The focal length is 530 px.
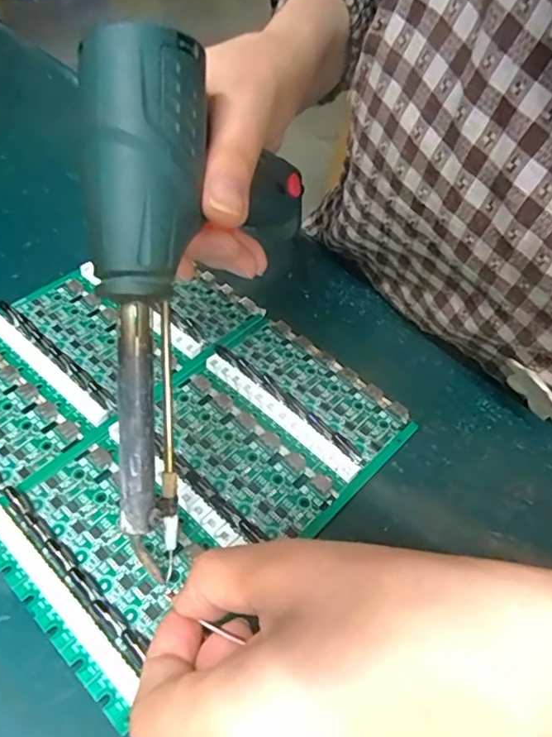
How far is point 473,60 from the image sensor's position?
19.2 centimetres

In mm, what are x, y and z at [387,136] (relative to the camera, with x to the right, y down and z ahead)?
(45, -95, 228)

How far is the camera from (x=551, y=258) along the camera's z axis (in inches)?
7.67

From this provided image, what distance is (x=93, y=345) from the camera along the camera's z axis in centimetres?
28.5

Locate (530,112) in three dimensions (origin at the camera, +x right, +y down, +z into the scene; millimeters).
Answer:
(83, -83, 185)

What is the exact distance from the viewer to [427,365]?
12.01 inches

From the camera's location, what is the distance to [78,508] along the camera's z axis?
0.737 ft

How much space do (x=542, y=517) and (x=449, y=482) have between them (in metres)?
0.043

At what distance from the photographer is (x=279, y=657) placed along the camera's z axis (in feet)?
0.448

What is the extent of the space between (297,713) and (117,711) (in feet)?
0.285

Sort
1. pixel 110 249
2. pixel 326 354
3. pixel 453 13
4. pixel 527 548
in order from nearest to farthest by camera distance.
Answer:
1. pixel 110 249
2. pixel 453 13
3. pixel 527 548
4. pixel 326 354

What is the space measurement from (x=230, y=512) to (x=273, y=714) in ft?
0.348

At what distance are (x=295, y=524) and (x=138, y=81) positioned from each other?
0.586 ft

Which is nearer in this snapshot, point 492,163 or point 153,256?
point 153,256

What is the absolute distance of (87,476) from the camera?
23.5 cm

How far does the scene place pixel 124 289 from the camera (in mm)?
176

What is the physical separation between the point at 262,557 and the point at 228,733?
0.168ft

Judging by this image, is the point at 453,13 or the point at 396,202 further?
the point at 396,202

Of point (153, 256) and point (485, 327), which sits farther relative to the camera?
point (485, 327)

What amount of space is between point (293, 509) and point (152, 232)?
0.133 meters

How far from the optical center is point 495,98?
19.0 centimetres

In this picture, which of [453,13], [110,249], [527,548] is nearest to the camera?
[110,249]

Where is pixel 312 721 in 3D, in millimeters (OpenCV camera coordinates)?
(9, 86, 128)
